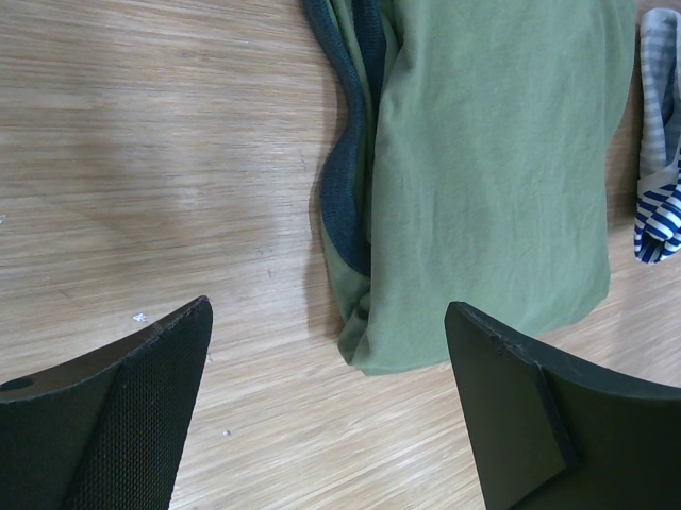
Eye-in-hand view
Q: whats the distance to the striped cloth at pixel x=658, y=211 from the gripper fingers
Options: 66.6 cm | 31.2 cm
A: 31.2 cm
